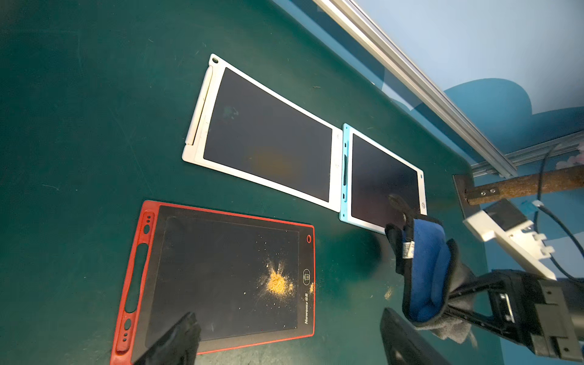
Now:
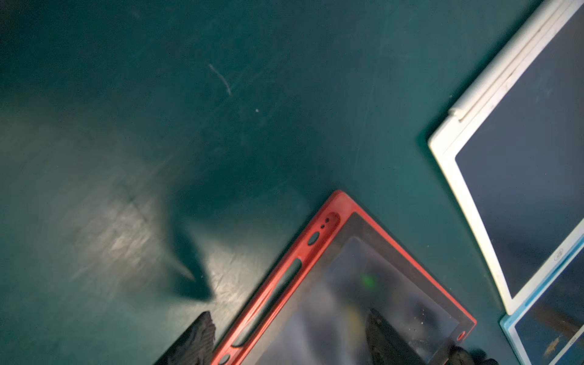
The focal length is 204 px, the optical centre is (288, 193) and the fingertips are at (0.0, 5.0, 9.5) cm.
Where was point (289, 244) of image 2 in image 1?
[132, 238]
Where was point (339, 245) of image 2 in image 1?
[163, 224]
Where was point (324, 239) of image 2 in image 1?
[151, 226]
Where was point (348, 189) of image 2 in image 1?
[151, 198]
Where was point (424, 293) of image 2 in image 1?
[250, 225]
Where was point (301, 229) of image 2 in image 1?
[135, 228]
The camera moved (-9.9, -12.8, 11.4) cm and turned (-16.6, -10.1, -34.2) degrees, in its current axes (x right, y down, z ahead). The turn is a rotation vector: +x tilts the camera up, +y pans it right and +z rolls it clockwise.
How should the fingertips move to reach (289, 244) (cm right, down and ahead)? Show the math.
In image 1: (132, 238)
Lens distortion: small
Corrected for the turn = (132, 238) rotated by (16.6, 10.1, 34.2) degrees = (195, 101)
Parallax in y = 101 - 244 = -143 px
Pixels from centre = 101 - 193 = -92 px
Depth = (focal length * move down - pixels from centre * move ahead) / parallax = (204 * (-12.8) - (-92) * 11.4) / (-143) = (-2611.2 - (-1048.8)) / (-143) = -1562.4 / (-143) = 10.9 cm
Right of the camera ~ 0.0 cm
Down from the camera ~ 2.5 cm
From the fingertips = (right, down, depth) - fingertips = (0.0, 2.5, 10.9) - (0.0, 5.0, 9.5) = (0.0, -2.5, 1.4) cm
If I closed now, would that point be between the fingertips? no
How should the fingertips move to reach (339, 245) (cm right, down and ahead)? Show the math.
In image 1: (163, 224)
Lens distortion: small
Corrected for the turn = (163, 224) rotated by (16.6, 10.1, 34.2) degrees = (223, 105)
Parallax in y = 105 - 245 = -140 px
Pixels from centre = 105 - 193 = -88 px
Depth = (focal length * move down - pixels from centre * move ahead) / parallax = (204 * (-12.8) - (-88) * 11.4) / (-140) = (-2611.2 - (-1003.2)) / (-140) = -1608 / (-140) = 11.5 cm
Right of the camera ~ 2.9 cm
Down from the camera ~ 2.7 cm
From the fingertips = (right, down, depth) - fingertips = (2.9, 2.7, 11.5) - (0.0, 5.0, 9.5) = (2.9, -2.3, 2.0) cm
If I closed now, would that point be between the fingertips? no
